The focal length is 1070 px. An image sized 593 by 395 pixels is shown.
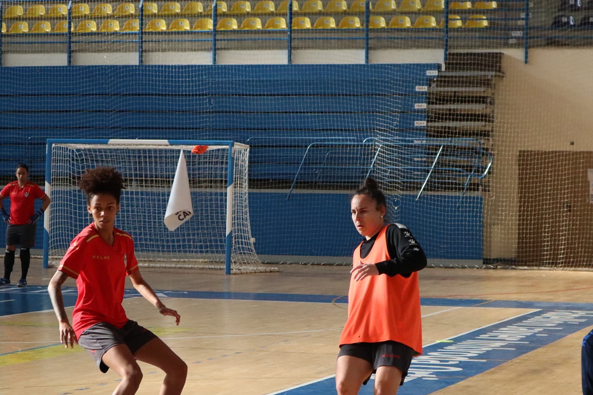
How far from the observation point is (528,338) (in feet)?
38.9

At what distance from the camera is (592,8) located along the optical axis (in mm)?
23798

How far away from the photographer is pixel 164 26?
2566 cm

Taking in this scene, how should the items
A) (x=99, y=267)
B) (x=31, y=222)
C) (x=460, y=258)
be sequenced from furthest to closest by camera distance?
(x=460, y=258)
(x=31, y=222)
(x=99, y=267)

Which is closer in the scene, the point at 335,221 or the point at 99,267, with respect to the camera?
the point at 99,267

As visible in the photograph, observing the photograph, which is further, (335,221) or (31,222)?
(335,221)

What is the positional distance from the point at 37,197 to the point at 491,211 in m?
10.2

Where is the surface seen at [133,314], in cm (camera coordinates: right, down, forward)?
(-211, 152, 1380)

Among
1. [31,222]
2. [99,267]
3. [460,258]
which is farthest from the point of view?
[460,258]

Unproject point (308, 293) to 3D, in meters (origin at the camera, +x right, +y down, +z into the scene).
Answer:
(0.19, 1.52, 16.83)

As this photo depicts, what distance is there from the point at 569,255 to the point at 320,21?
770 cm

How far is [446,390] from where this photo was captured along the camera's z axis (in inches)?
342

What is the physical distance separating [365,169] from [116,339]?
1747 centimetres

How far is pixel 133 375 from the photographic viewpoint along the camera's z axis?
5.68m

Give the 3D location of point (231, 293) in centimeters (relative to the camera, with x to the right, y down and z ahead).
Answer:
(-100, 149, 1657)

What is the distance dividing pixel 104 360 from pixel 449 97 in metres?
17.9

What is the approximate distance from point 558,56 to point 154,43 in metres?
9.25

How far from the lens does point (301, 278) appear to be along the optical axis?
19.6m

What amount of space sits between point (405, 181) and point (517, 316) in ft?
29.9

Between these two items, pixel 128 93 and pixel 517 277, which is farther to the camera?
pixel 128 93

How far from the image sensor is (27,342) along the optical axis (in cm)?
1110

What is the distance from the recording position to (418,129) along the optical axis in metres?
23.1

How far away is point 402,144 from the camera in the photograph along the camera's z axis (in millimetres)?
22965
